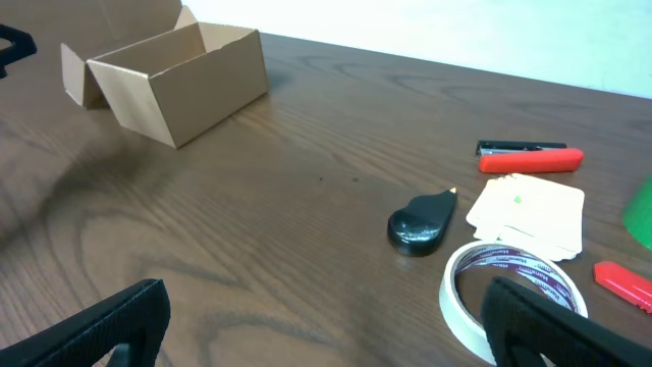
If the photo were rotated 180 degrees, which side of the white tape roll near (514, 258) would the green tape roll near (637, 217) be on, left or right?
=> Left.
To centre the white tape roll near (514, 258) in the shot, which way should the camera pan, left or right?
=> Right.
